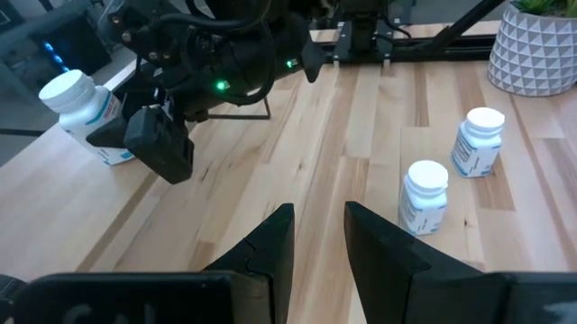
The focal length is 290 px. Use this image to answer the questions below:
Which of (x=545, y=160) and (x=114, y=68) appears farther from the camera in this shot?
(x=114, y=68)

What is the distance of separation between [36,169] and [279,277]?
0.365 m

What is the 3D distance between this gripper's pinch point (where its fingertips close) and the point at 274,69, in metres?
0.164

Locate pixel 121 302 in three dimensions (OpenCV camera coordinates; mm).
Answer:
(-22, 17, 37)

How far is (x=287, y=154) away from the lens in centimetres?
48.5

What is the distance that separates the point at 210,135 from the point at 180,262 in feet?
0.850

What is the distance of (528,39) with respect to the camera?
1.424ft

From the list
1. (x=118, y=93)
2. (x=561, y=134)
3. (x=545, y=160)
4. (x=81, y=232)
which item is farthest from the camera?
(x=561, y=134)

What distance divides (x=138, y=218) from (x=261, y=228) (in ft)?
1.401

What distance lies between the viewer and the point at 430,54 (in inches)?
23.97

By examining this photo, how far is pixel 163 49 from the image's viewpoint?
8.59 inches

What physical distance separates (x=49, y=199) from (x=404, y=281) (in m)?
0.333

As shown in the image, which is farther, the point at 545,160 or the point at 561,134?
the point at 561,134

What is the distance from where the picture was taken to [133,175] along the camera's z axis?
279 millimetres

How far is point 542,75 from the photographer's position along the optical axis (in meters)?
0.454

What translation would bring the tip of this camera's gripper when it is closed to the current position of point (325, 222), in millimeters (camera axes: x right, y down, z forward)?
(35, 56, 272)

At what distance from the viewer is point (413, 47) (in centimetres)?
61.9

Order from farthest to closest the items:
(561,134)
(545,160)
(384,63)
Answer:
(384,63), (561,134), (545,160)

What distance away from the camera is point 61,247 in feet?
0.758

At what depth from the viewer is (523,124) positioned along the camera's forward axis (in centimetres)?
44.5

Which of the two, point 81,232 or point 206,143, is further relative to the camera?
point 206,143

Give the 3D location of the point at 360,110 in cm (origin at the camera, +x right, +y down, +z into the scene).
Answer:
(12.6, -10.1, 53.6)

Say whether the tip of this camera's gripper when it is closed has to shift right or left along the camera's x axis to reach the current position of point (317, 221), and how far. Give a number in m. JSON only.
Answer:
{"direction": "right", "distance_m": 0.025}

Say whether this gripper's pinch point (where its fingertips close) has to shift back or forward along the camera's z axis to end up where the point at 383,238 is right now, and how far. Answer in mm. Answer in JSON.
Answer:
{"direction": "back", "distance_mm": 34}

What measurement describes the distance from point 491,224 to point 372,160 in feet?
0.561

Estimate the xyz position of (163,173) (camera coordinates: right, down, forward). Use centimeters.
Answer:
(-9.5, 0.6, 21.6)

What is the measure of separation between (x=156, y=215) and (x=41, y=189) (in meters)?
0.166
